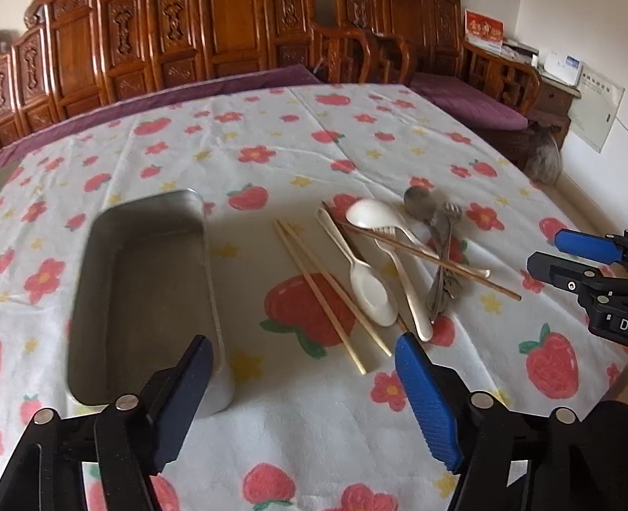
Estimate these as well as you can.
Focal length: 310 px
Going straight from point 38,209 to the strawberry tablecloth at 306,446 covers 52 centimeters.
The actual distance between point 547,289 and point 545,259 is close to 18 centimeters.
The camera depth at the strawberry tablecloth at 306,446 is 19 centimeters.
Point 325,161 lies at a distance from point 476,299 of about 28 centimeters.
Relative to the camera, point 258,288 sits at a depth of 28 centimeters.
The distance of point 201,329 from point 258,288 is about 6 centimeters.
Relative to the camera, point 476,299 sits at a depth of 28 centimeters.
The camera depth at point 38,209 is 36 centimeters.
